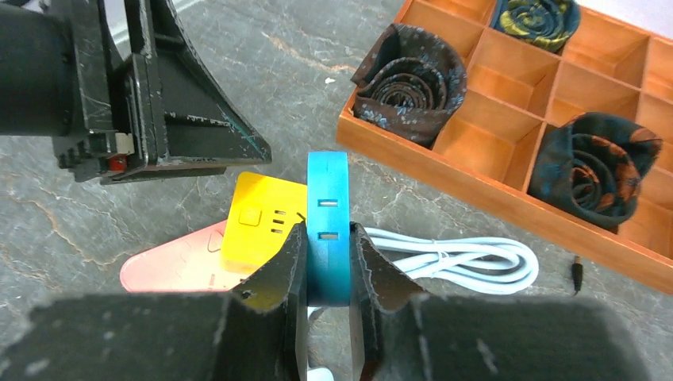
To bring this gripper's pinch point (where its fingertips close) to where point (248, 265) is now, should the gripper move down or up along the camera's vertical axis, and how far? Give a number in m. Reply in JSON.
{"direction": "down", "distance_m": 0.029}

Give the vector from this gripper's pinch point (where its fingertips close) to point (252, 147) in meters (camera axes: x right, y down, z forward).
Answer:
(-0.049, -0.044, 0.061)

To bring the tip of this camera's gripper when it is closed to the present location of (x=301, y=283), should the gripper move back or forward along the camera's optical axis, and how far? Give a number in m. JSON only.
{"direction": "back", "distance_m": 0.066}

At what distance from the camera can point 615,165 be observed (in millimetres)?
299

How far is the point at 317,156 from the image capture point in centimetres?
13.8

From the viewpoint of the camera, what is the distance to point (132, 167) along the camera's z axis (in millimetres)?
160

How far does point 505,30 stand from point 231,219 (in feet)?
1.11

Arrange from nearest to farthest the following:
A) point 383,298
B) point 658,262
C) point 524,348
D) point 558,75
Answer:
point 524,348 < point 383,298 < point 658,262 < point 558,75

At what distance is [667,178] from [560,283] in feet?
0.45

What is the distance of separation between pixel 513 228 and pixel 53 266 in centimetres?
41.3

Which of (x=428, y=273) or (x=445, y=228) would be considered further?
(x=445, y=228)

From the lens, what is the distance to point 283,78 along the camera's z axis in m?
0.37

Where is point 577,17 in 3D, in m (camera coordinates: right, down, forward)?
(0.253, -0.182, 0.354)

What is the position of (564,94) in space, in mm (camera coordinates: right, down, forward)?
(252, -107, 373)

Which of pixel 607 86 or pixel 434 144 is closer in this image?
pixel 434 144

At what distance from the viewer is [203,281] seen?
0.25 meters

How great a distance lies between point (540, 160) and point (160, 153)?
0.969 ft

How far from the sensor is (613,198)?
0.959 feet

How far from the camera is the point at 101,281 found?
285 mm

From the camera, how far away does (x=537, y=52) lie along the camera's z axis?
1.155ft

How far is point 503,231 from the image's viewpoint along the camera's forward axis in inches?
12.90

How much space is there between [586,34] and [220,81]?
42.0 centimetres

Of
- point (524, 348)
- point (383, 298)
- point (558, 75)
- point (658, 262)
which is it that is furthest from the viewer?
point (558, 75)

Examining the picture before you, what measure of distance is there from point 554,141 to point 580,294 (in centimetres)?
14.3

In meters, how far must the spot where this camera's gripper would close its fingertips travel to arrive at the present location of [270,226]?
0.08

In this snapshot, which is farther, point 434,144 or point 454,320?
point 434,144

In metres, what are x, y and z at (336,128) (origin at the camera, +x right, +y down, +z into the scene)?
(0.001, -0.066, 0.355)
